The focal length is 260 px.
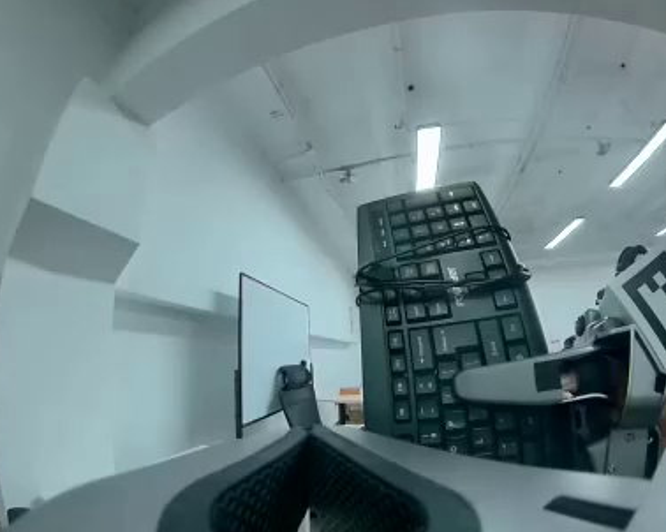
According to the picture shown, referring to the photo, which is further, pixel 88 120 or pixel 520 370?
pixel 88 120

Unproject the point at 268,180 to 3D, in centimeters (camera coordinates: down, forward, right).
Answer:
(-83.2, 248.5, -60.0)

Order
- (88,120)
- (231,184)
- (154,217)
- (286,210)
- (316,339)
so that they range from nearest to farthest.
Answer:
(88,120), (154,217), (231,184), (286,210), (316,339)

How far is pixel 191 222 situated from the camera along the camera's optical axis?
4.438 ft

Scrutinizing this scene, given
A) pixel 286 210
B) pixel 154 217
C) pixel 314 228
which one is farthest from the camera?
pixel 314 228

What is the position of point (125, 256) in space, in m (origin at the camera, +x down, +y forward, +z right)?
(-0.056, 0.799, -0.741)

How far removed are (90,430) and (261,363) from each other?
1.047 m

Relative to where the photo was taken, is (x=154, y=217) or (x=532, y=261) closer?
(x=154, y=217)

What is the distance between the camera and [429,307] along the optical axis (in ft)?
0.728

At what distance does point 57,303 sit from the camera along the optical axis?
1.907 ft

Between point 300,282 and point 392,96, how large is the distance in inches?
78.50

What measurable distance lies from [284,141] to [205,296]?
1.647 m

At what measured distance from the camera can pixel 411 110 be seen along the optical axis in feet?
8.093

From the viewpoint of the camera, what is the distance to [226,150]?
6.009 ft

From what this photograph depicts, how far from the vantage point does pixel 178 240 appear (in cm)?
124.1

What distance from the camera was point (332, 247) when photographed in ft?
14.957

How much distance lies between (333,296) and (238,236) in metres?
2.559

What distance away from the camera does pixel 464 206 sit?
0.864ft

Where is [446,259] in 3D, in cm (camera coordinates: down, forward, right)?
(-0.7, 24.0, 10.4)

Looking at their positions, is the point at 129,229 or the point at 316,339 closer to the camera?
the point at 129,229

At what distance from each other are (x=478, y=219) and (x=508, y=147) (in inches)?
145.57

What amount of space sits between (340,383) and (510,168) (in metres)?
4.063

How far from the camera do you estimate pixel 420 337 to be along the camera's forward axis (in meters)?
0.211
